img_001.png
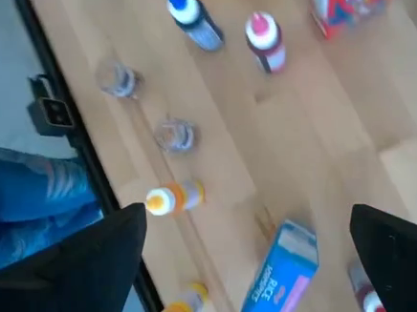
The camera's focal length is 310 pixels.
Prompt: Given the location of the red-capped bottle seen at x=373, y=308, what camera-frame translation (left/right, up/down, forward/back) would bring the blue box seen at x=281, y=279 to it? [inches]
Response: right: 3.2 inches; down: 1.2 inches; forward: 0.5 inches

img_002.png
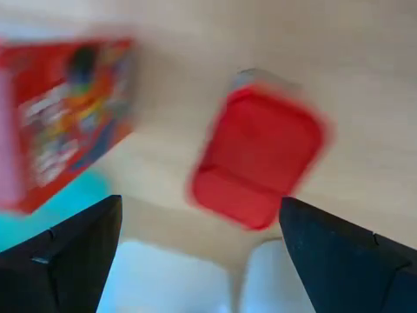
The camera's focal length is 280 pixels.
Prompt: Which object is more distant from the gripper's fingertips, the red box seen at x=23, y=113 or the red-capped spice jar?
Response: the red box

